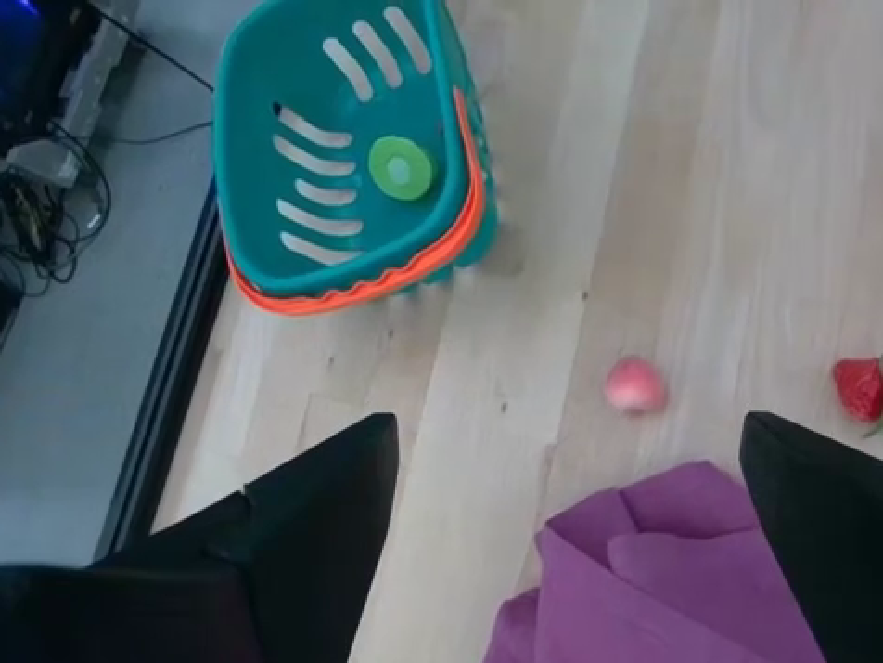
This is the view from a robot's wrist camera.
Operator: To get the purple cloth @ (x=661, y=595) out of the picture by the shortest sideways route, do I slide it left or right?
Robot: right
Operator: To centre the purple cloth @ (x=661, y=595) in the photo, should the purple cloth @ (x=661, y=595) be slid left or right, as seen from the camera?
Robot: left
